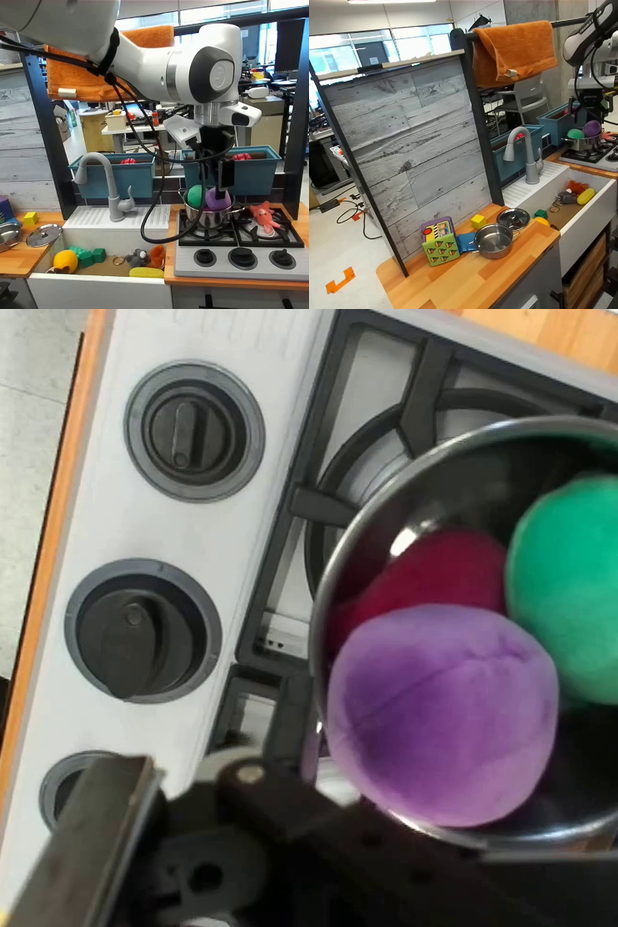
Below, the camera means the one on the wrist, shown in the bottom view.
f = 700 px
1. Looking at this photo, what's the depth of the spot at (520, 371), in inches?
Approximately 9 inches.
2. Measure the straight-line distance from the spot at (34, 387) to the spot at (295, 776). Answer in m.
I get 0.74 metres.
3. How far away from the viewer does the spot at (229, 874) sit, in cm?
Its depth is about 10 centimetres.
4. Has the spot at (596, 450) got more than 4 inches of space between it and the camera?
Yes.
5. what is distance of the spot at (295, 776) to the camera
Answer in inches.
Somewhere near 4 inches.
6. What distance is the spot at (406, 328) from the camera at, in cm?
Estimated at 23 centimetres.
